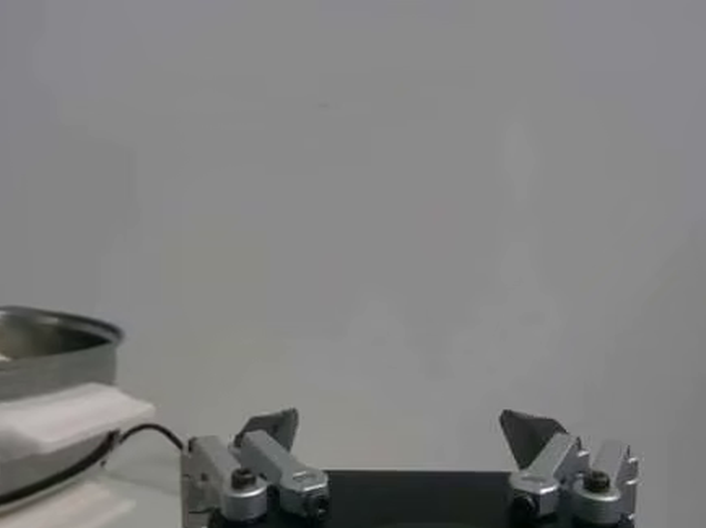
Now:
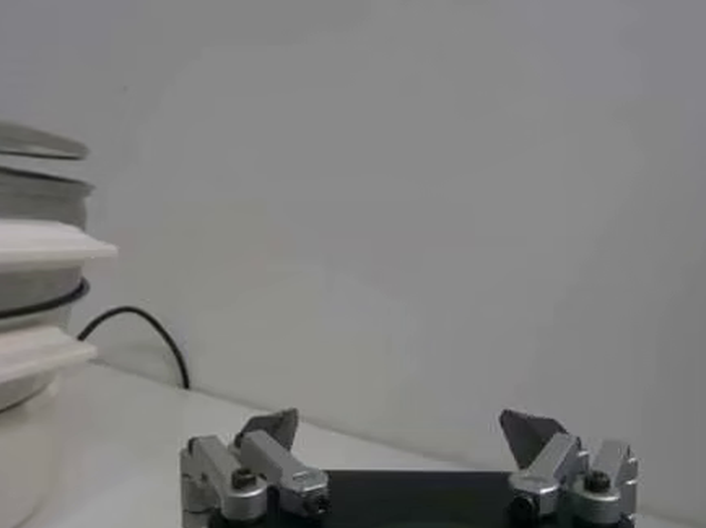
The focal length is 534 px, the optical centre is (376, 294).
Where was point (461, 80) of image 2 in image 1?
[453, 192]
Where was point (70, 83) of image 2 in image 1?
[84, 210]
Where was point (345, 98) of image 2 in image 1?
[346, 213]
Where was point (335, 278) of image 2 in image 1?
[347, 383]
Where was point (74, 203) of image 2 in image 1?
[107, 360]
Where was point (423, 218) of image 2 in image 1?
[428, 321]
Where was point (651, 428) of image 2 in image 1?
[669, 516]
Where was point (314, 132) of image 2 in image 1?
[318, 245]
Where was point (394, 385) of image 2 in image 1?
hidden
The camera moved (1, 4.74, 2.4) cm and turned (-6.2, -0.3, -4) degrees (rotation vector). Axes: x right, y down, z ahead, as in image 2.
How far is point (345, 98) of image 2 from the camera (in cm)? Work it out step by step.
Match in image 1: (346, 213)
Lens distortion: small
With the camera's turn undone = (346, 213) rotated by (6.2, 0.3, 4) degrees = (356, 151)
Disparity in y = 151 − 98 = 53 px
Pixels from centre = 151 − 294 = -143 px
Depth = (focal length × move down − pixels from centre × move ahead) / disparity = (534 × 4.74 − (-143) × 2.4) / 53 = (2531.16 − (-343.2)) / 53 = 2874.36 / 53 = 54.2 cm
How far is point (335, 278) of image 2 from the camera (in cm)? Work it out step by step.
Match in image 1: (347, 383)
Lens distortion: small
With the camera's turn undone = (347, 383) rotated by (6.2, 0.3, 4) degrees = (346, 322)
Disparity in y = 322 − 278 = 44 px
Pixels from centre = 322 − 294 = 28 px
Depth = (focal length × move down − pixels from centre × move ahead) / disparity = (534 × 4.74 − 28 × 2.4) / 44 = (2531.16 − 67.2) / 44 = 2463.96 / 44 = 56.0 cm
